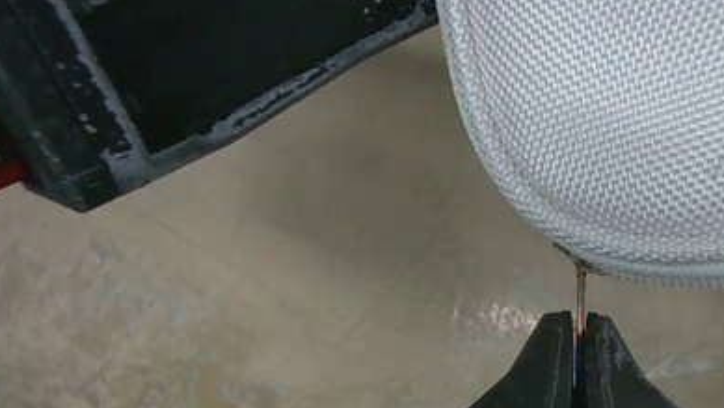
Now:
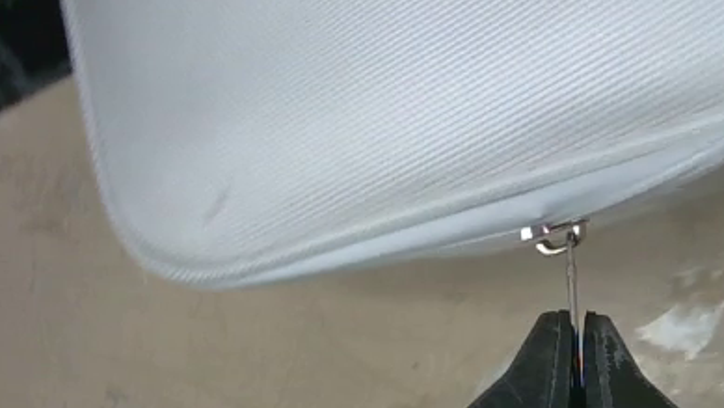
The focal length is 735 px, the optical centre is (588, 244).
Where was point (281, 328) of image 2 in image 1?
[391, 237]
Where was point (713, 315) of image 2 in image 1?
out of view
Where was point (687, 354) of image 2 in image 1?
out of view
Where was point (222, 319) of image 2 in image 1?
[303, 202]
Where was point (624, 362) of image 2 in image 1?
on the gripper
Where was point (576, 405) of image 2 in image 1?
on the gripper
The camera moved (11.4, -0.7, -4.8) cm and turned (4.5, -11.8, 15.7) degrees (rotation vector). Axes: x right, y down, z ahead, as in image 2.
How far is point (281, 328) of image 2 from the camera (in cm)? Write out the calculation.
In image 1: (391, 237)
Lens distortion: small
With the camera's turn undone = (391, 237) rotated by (-4.5, 11.8, -15.7) degrees = (558, 325)
Parallax in x = 558 - 281 = 277 px
Pixels from centre = 558 - 588 = -30 px
Depth = (focal length * move right - pixels from centre * move ahead) / parallax = (735 * 11.4 - (-30) * (-4.8)) / 277 = (8379 - 144) / 277 = 8235 / 277 = 29.7 cm
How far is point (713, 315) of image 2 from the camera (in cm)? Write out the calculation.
In image 1: out of view, so can't triangulate
Estimated depth ~ 21.9 cm
